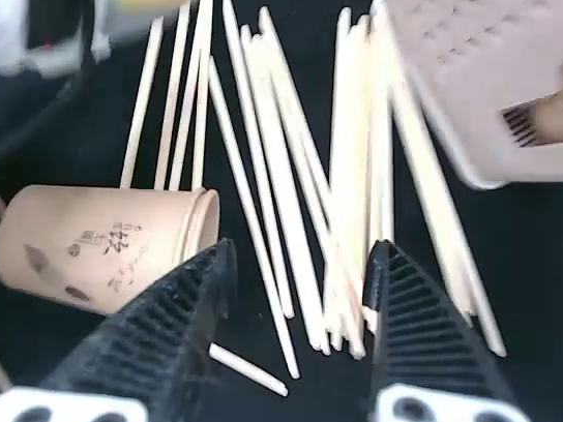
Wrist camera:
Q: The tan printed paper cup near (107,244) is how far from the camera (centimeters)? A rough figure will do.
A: 21
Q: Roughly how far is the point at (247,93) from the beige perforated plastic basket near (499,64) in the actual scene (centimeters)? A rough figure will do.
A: 13
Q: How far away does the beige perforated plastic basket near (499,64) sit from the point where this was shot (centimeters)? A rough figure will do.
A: 21
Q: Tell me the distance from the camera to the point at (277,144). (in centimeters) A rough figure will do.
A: 27
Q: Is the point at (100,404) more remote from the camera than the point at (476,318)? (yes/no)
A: No
